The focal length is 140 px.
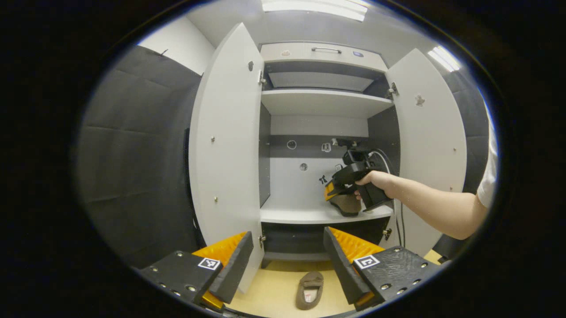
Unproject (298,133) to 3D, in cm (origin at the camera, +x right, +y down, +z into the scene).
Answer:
(7.0, -14.5, 63.6)

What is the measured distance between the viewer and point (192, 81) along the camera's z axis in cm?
86.1

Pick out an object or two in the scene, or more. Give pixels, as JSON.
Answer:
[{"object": "handle", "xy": [326, 50]}]

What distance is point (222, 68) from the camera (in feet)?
0.55

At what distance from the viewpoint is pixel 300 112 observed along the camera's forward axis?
59.9 centimetres

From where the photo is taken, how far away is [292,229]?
63.2cm

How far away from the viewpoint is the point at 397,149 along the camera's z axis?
1.248ft

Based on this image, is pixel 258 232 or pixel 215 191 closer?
pixel 215 191

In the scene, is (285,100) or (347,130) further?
(347,130)

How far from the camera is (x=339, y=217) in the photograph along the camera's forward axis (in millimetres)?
412

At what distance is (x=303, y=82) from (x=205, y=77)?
543 mm

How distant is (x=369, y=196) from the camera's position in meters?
0.29

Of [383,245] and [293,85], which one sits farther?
[293,85]

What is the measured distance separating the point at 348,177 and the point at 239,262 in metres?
0.31

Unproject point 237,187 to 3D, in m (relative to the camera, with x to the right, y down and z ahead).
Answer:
(-0.093, 0.060, 0.269)

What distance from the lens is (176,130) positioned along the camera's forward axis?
74.8 centimetres

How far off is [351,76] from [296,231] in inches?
33.50

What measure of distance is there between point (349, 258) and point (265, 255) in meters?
0.52
